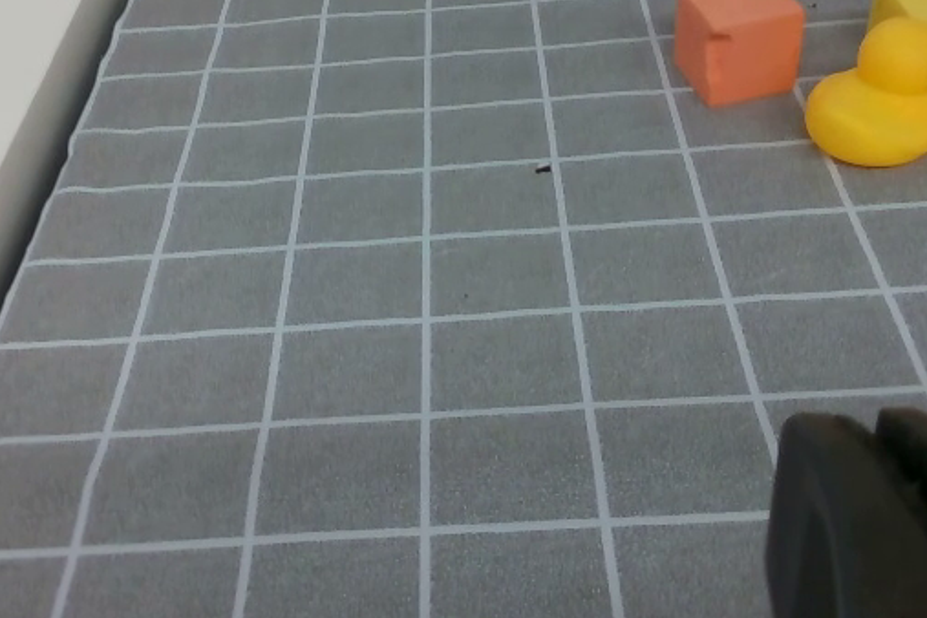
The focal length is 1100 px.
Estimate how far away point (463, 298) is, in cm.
39.0
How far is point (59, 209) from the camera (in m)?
0.457
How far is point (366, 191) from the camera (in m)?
0.444
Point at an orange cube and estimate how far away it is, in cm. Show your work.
Position in the image: (739, 24)
Edge pixels: (678, 48), (803, 24)
Size in pixels = sqrt((803 - 678)^2 + (48 - 24)^2) = 127 px
Real size ≈ 5.3 cm
Depth = focal length * real size / size in pixels = 1100 * 5.3 / 127 = 45.9 cm
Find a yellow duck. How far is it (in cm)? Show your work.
Position in the image: (878, 112)
Edge pixels: (873, 165), (877, 26)
Size in pixels = sqrt((877 - 873)^2 + (165 - 26)^2) = 139 px
Real size ≈ 5.2 cm
Depth = focal length * real size / size in pixels = 1100 * 5.2 / 139 = 41.2 cm
